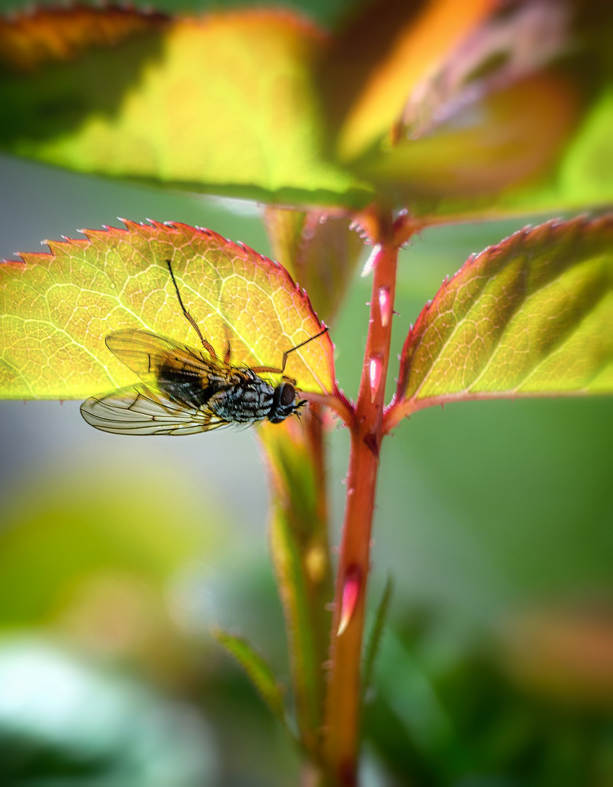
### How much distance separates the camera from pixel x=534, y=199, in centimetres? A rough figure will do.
~3 cm

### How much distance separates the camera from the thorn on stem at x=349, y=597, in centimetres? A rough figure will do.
~4 cm

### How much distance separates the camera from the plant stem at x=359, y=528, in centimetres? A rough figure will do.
~4 cm

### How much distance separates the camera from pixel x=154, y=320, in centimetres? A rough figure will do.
~4 cm

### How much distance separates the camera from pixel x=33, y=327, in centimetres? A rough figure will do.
~4 cm

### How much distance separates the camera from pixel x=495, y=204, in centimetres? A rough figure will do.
~3 cm

